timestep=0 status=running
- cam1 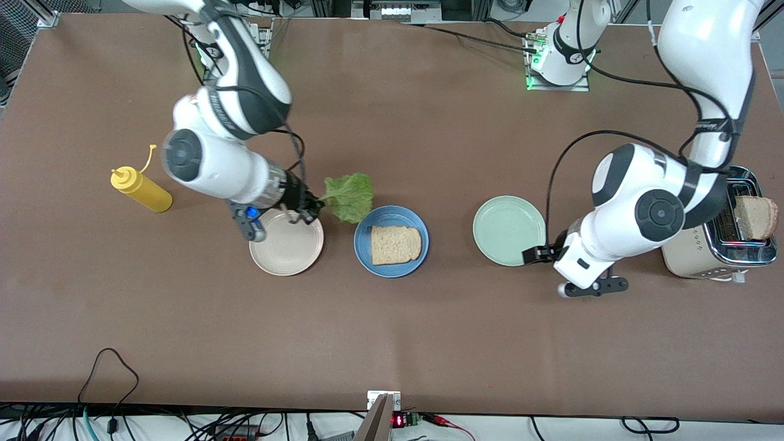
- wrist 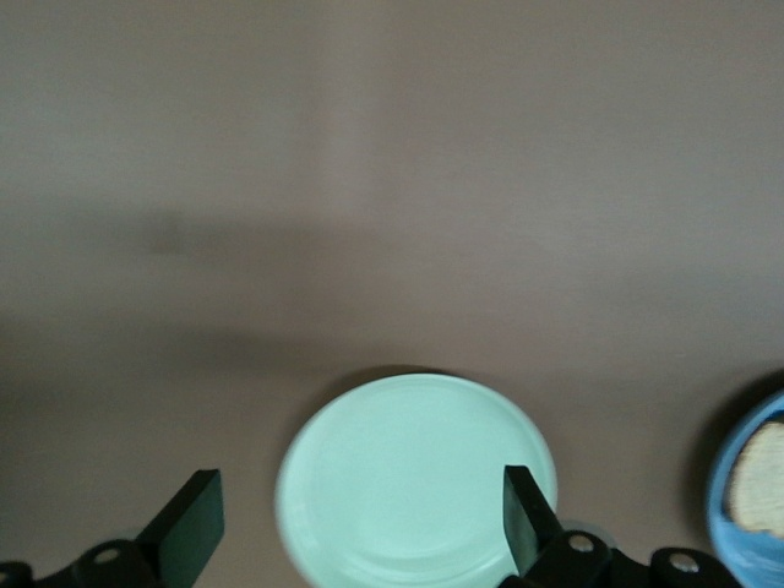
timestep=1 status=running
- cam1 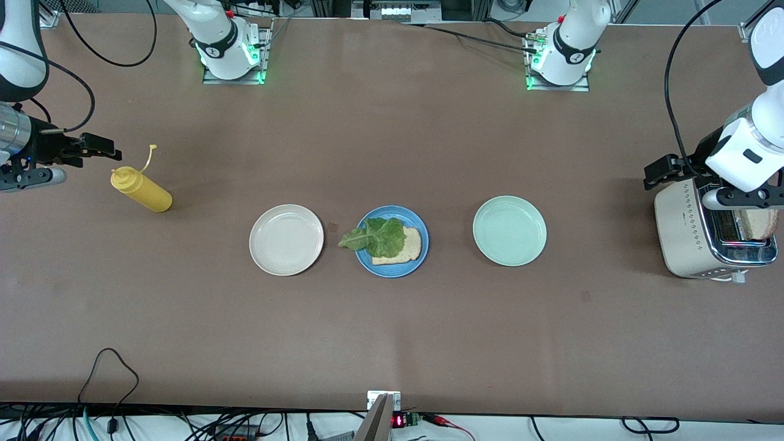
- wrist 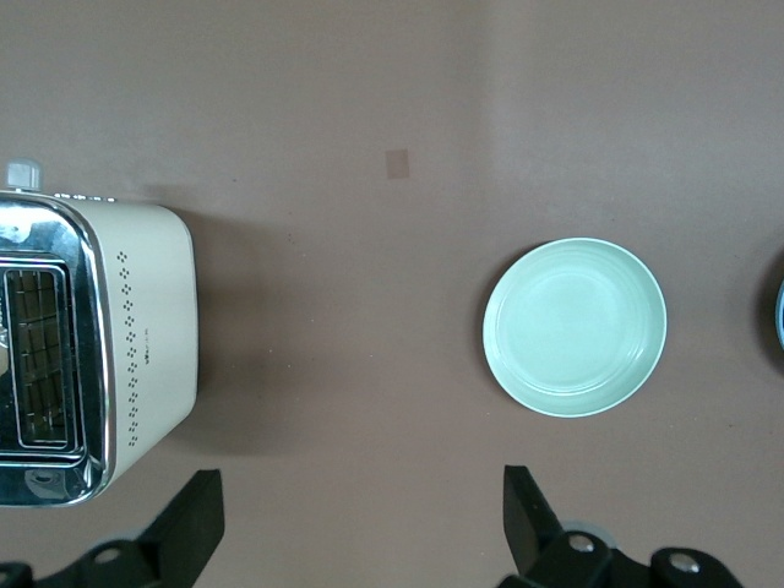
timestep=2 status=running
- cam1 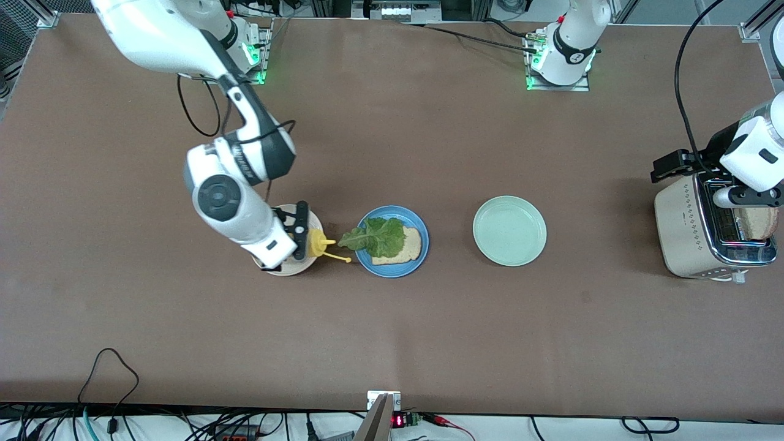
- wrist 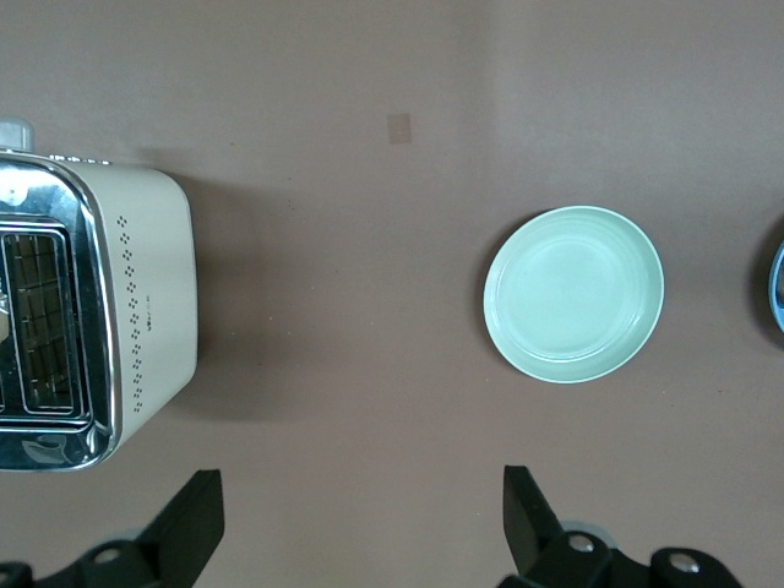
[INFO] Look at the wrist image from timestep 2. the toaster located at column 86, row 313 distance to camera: 35 cm
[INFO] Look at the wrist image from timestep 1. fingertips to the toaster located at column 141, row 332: 32 cm
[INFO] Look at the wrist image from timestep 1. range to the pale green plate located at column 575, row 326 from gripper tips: 42 cm
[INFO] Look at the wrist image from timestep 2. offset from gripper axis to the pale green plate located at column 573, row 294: right 21 cm, up 3 cm
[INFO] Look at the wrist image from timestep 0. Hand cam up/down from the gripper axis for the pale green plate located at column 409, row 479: down
